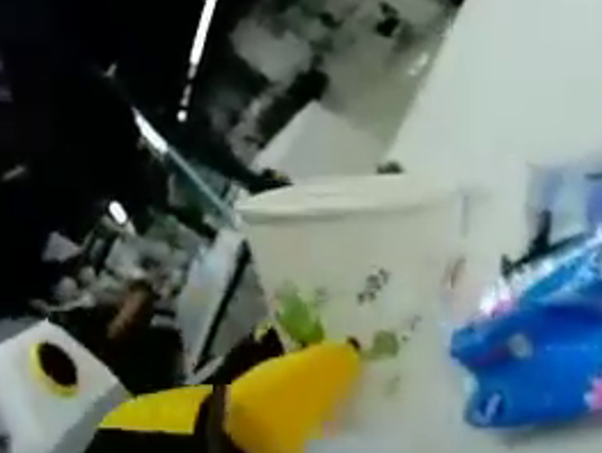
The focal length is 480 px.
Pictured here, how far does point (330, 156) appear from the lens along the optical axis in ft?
6.690

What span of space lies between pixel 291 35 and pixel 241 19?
0.587m

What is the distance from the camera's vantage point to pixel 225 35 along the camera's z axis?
16.064 ft

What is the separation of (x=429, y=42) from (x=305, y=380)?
402.6 cm

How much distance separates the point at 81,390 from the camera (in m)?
0.192

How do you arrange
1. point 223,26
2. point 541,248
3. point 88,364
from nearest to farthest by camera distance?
point 88,364 < point 541,248 < point 223,26

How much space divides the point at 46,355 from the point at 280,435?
0.120m

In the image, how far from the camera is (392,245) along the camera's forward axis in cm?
14.4

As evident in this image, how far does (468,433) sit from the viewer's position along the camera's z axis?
319 mm

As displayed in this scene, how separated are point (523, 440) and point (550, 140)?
0.269 metres

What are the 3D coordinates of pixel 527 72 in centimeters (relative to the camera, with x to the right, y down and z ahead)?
(25.7, -17.8, 49.3)

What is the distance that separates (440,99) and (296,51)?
175.51 inches

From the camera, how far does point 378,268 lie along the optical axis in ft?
0.477

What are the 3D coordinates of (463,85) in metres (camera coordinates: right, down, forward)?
(0.231, -0.204, 0.651)

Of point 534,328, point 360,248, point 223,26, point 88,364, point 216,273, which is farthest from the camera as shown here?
point 223,26

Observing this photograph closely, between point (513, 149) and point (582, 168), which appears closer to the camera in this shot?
point (582, 168)

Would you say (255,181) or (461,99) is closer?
(461,99)

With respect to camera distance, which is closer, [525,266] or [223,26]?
[525,266]

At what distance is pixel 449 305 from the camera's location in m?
0.421

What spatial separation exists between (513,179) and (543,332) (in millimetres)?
209

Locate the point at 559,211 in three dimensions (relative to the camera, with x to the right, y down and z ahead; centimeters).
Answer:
(18.7, -0.8, 31.7)

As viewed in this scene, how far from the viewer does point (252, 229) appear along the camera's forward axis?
0.153 m

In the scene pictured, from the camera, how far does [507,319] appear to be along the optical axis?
0.889 ft
